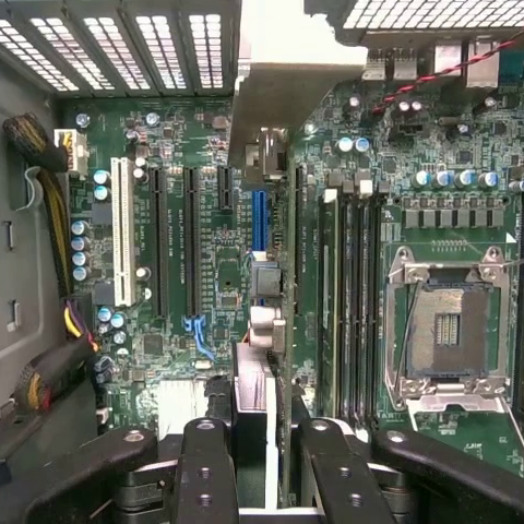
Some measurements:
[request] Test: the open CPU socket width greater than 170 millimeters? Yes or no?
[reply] no
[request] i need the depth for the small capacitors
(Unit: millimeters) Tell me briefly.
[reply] Estimated at 253 millimeters.
